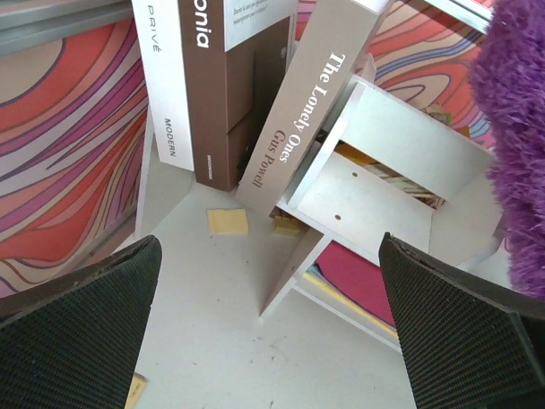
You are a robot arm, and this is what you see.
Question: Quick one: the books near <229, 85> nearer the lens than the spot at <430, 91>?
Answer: Yes.

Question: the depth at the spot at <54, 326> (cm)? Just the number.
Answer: 7.6

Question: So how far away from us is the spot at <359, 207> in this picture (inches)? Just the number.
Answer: 17.6

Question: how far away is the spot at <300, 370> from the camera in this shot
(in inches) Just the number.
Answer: 21.3

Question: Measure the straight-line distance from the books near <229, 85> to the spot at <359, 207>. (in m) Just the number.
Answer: 0.235

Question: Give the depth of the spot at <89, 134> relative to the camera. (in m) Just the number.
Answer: 0.450

